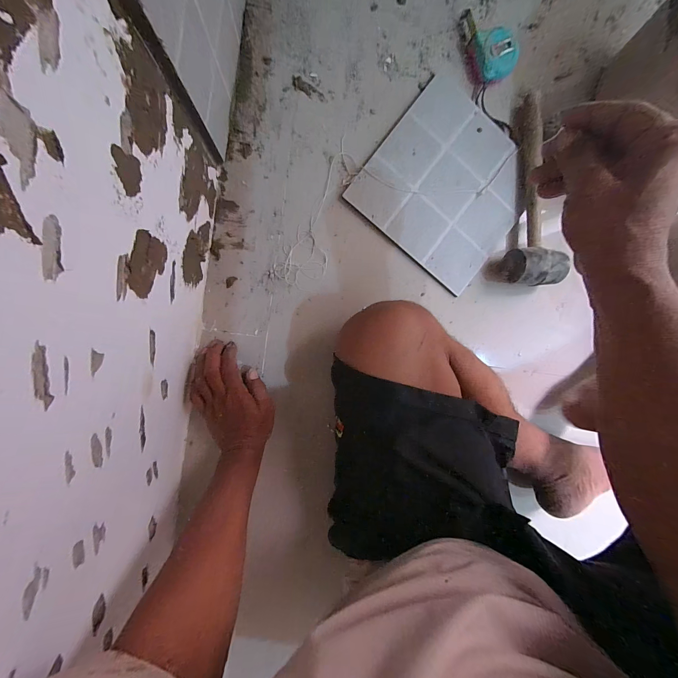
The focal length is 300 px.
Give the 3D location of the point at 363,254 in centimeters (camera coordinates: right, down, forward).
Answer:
(4.0, -13.5, 48.1)

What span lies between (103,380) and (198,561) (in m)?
0.213

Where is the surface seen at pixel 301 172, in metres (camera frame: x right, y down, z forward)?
(-0.057, -0.257, 0.463)

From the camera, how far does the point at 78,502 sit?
25.6 cm

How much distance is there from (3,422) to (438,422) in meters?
0.383

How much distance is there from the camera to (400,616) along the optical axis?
0.722 feet

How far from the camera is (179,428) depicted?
1.484ft

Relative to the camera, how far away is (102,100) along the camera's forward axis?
22.0 cm

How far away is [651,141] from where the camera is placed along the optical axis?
212 mm

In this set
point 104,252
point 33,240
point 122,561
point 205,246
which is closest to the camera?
point 33,240

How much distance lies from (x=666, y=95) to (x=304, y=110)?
1.534 feet

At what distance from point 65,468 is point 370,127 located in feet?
1.822

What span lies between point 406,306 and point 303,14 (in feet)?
1.520

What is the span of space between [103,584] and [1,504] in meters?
0.197

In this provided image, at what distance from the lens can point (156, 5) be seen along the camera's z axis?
240 millimetres

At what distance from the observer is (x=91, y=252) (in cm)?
22.9

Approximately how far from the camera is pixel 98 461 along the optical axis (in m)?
0.273

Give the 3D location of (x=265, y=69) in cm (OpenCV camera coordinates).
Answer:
(-10.9, -40.1, 44.5)

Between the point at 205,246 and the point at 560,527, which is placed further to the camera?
the point at 560,527

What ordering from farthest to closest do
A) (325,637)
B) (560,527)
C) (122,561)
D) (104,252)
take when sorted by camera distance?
1. (560,527)
2. (122,561)
3. (104,252)
4. (325,637)

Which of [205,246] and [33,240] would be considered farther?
[205,246]

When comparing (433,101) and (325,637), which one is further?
(433,101)

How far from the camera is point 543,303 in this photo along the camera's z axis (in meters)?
0.525
